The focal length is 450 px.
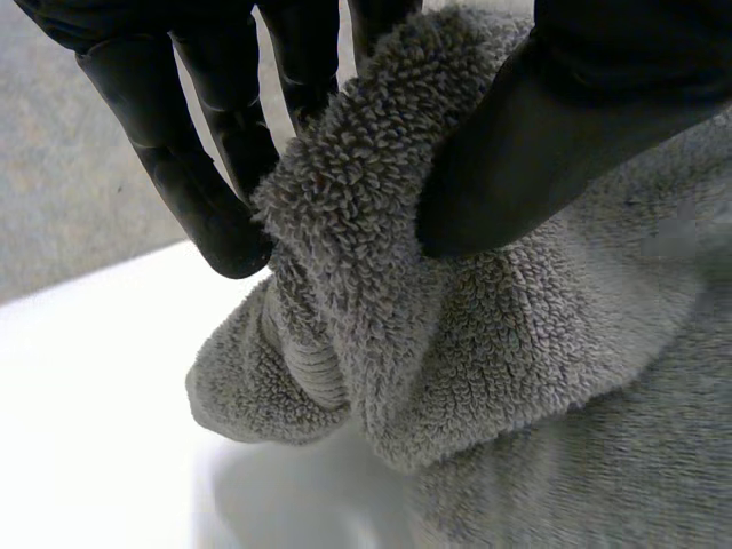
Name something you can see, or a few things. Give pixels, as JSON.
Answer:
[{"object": "towel", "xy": [480, 344]}]

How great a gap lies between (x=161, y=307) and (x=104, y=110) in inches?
11.40

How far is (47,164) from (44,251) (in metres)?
0.119

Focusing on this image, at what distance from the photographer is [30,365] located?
1.504 feet

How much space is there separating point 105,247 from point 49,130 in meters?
0.165

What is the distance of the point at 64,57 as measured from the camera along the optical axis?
0.556m

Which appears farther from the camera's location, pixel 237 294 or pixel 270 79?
pixel 270 79

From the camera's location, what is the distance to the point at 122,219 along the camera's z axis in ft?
2.105

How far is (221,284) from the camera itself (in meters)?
0.538

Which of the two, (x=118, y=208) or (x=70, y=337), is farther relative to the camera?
(x=118, y=208)

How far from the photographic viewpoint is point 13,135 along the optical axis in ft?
1.832

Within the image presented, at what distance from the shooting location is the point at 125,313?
1.700 ft

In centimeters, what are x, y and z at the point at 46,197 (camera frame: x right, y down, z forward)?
(-42.8, -10.8, 59.3)

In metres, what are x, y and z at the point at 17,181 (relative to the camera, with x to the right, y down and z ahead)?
(-0.452, -0.126, 0.575)

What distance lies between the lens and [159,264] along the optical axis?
624mm

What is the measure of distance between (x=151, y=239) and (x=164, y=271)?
0.308 feet

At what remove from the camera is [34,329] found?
523 mm

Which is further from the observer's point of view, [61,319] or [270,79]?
[270,79]
